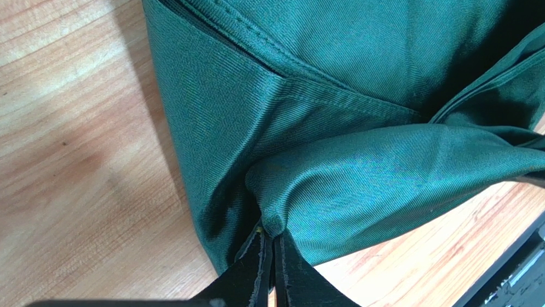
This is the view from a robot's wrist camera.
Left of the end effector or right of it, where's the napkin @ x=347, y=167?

right

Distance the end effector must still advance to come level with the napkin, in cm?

1.7

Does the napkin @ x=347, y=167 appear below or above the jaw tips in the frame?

above

